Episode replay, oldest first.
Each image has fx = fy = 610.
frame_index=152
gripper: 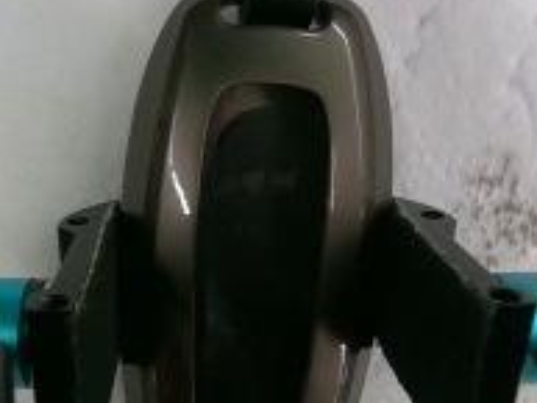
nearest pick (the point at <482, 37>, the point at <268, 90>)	The point at <268, 90>.
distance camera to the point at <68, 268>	7.1 cm.
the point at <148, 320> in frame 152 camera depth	8.2 cm.
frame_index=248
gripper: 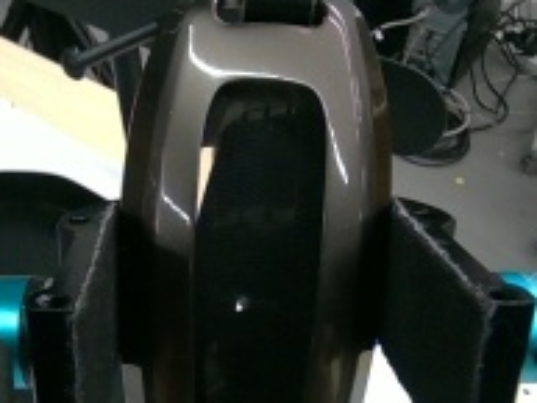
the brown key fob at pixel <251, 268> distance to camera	9.4 cm.
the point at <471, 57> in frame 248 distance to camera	175.9 cm.
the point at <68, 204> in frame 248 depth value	36.0 cm.
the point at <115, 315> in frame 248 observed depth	8.9 cm.
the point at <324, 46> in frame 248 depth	9.6 cm.
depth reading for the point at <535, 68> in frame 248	181.7 cm.
